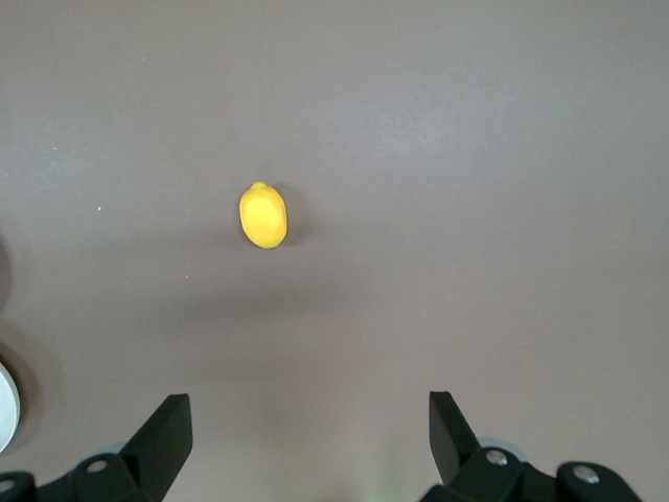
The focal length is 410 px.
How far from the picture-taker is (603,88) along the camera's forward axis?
1.771 ft

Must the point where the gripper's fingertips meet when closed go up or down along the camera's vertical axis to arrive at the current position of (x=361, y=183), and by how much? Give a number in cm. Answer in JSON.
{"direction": "up", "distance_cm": 15.7}

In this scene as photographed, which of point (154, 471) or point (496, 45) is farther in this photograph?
point (496, 45)

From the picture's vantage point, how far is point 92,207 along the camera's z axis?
589mm

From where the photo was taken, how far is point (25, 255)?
60.6cm

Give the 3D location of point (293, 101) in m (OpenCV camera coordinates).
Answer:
(-0.060, -0.207, 0.554)

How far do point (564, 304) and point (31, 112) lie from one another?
0.819 metres

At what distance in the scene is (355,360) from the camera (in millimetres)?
626

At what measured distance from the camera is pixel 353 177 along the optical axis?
572 millimetres

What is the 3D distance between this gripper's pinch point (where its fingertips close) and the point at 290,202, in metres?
0.441

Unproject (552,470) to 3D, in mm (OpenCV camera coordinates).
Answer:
(352, 356, 655)

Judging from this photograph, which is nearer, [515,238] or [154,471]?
[154,471]

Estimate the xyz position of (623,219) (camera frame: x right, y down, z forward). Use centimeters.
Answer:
(41.0, -4.8, 57.3)

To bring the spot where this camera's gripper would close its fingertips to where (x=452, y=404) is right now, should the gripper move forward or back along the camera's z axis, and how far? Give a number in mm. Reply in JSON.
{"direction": "back", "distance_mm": 27}

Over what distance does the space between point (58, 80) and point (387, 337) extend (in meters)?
0.595

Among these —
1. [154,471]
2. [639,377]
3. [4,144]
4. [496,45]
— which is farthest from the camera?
[639,377]

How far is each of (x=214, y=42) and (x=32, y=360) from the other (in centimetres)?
56.6

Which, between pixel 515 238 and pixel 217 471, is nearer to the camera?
pixel 515 238

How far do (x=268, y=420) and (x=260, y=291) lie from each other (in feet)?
0.715

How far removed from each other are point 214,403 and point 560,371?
546mm

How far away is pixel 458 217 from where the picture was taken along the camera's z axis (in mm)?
579

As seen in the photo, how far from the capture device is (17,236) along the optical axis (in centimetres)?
60.0

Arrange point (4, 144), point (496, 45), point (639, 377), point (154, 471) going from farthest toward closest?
point (639, 377) > point (4, 144) > point (496, 45) > point (154, 471)

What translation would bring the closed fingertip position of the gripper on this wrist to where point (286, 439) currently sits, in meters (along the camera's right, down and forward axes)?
(-0.071, 0.245, 0.492)

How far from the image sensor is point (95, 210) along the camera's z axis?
59.0 cm

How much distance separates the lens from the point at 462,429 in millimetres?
120

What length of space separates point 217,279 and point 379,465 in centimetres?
40.2
